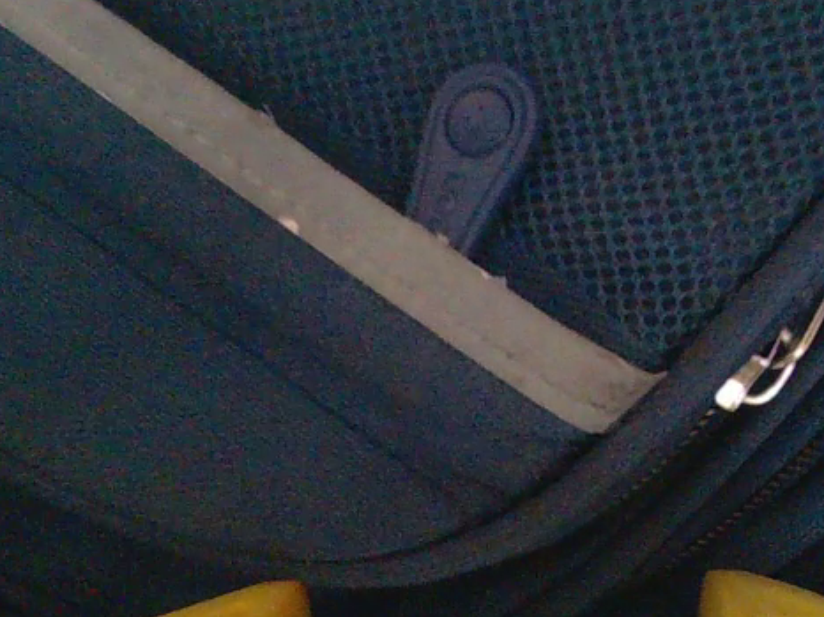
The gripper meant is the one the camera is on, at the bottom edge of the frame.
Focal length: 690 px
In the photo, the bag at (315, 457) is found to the left of the gripper.
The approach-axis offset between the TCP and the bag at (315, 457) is 1.4 cm.
